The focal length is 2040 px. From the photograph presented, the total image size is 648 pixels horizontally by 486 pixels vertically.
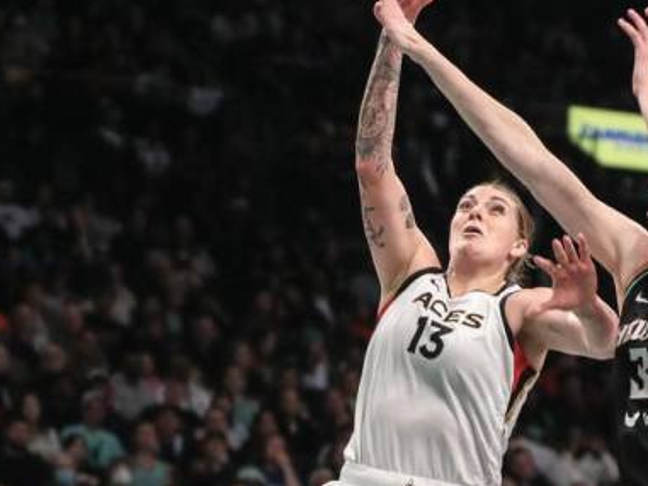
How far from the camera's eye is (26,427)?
1549 centimetres

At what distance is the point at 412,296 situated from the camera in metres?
7.35

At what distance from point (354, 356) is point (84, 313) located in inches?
109

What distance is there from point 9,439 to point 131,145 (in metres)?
7.32

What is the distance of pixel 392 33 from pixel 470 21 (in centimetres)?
2206

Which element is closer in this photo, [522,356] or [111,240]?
[522,356]

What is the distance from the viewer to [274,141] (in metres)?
23.0

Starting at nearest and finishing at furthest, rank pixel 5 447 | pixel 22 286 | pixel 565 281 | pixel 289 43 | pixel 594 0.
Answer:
1. pixel 565 281
2. pixel 5 447
3. pixel 22 286
4. pixel 289 43
5. pixel 594 0

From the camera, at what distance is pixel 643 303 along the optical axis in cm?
659

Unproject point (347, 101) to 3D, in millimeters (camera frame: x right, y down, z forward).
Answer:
(284, -1690, 24303)

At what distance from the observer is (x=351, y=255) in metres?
22.9

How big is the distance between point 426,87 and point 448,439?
18264 millimetres

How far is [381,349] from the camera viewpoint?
7234mm

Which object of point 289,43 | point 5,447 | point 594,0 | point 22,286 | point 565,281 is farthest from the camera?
point 594,0

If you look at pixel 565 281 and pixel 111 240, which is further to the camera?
pixel 111 240

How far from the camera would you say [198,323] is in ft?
61.5

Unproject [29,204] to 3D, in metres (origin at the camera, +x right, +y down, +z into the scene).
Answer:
(-3.03, -0.39, 21.07)

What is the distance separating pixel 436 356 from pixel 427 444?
1.02 ft

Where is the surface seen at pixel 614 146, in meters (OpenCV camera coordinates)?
(3.69, -1.22, 25.83)

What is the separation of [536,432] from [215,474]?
476cm

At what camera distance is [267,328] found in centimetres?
1956

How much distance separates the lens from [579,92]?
2738 centimetres

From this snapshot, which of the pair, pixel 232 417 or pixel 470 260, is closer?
pixel 470 260
